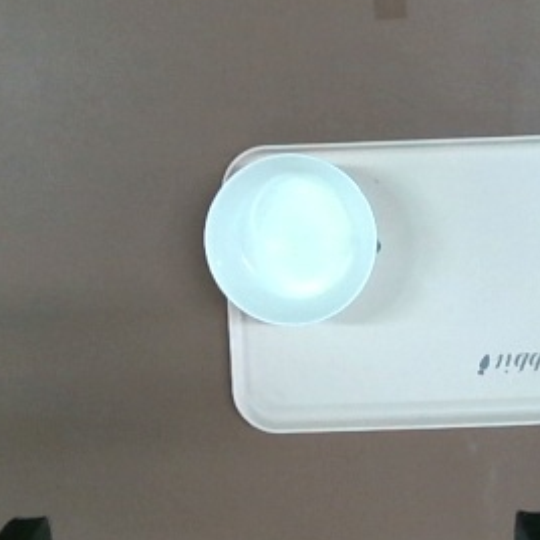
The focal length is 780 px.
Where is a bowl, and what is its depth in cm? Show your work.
Position in the image: (293, 246)
Opposite edges: (206, 238), (375, 238)
Size in pixels = 375 - 206 = 169 px
Real size ≈ 11.8 cm
Distance from the camera = focal length * real size / size in pixels = 780 * 11.8 / 169 = 54.5 cm
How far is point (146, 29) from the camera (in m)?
0.581
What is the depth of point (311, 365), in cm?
60.0
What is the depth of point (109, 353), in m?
0.603
